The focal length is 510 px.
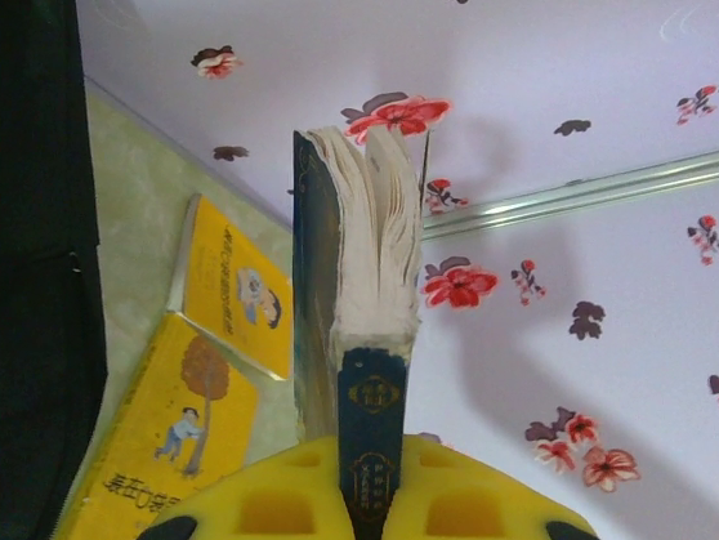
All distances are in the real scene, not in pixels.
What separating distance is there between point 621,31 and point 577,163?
24.4 cm

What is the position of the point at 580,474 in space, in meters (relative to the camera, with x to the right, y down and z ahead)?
(0.297, 0.275, 0.670)

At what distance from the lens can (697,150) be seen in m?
0.687

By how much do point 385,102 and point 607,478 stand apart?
0.556 meters

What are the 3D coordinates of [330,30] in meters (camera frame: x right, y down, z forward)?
(-0.025, -0.208, 0.440)

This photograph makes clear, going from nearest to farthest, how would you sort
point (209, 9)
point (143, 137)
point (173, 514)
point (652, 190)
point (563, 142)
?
point (173, 514), point (209, 9), point (143, 137), point (563, 142), point (652, 190)

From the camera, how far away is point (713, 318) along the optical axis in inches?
26.00

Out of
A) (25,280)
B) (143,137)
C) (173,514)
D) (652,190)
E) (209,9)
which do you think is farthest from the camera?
(652,190)

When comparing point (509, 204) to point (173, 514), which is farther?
point (509, 204)

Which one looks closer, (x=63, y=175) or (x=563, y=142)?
(x=63, y=175)

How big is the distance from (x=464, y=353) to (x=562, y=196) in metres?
0.279

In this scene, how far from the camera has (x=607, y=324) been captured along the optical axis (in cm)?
70.9

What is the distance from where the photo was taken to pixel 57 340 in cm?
28.2

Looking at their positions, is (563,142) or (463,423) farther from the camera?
(463,423)

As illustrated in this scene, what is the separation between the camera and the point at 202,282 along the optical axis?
1.678 ft

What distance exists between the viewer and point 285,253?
0.736m

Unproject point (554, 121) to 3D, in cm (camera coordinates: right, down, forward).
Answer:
(23.2, -17.6, 60.0)

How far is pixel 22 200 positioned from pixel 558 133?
56.8 cm

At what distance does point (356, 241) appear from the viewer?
0.071 metres

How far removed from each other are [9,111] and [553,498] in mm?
721

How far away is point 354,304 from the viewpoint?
0.219 ft

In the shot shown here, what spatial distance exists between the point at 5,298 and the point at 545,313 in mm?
669

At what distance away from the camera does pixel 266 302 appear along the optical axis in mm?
629
